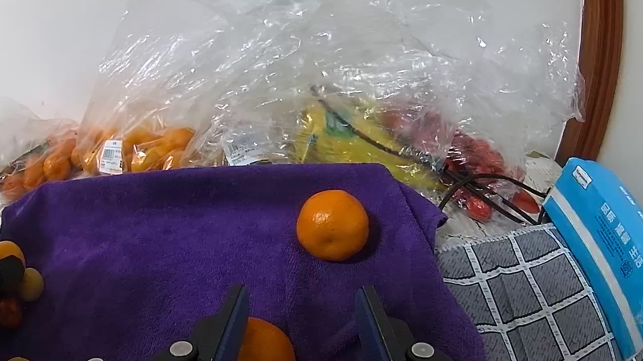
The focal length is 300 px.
(1) How much distance lies between the purple towel at (151, 236) and the object at (333, 225), point to point (centimeters)? Roughly is fine.
Solution: 14
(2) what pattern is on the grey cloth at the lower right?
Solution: It has a grid of pale lines on dark grey.
(3) I'm about to grab the object at (333, 225). How wide is it (centimeters)? Roughly is fine.
Solution: 4
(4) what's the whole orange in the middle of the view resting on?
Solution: It's sitting on a purple towel-like cloth.
(5) Checking: how far is the purple towel at (151, 236) from my camera right now (centimeters)? Roughly is fine.
Solution: 21
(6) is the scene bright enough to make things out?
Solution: Yes, it's brightly and fairly evenly lit.
